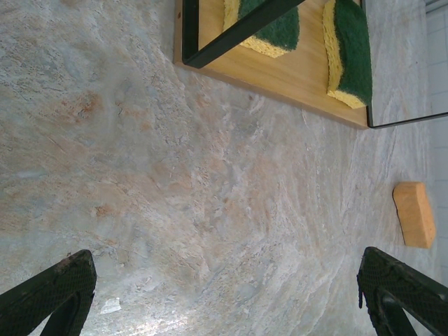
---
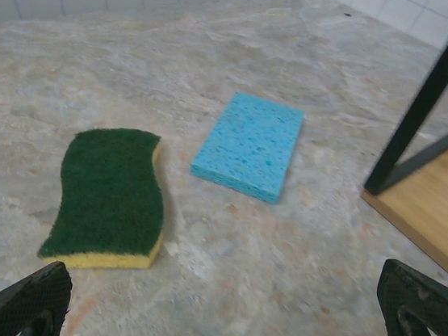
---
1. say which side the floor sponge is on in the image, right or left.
left
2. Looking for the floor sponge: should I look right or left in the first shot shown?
right
